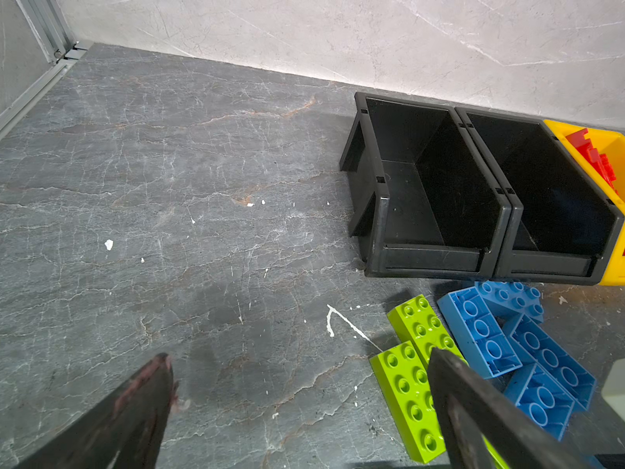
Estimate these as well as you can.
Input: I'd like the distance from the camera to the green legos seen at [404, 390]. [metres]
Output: ~0.196m
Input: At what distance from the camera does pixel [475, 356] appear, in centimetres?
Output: ~22.3cm
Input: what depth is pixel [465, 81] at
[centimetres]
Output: ~49.1cm
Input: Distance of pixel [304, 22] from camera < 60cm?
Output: Yes
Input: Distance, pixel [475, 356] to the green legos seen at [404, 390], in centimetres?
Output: ~7.4cm
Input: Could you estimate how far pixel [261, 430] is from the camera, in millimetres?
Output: ~183mm
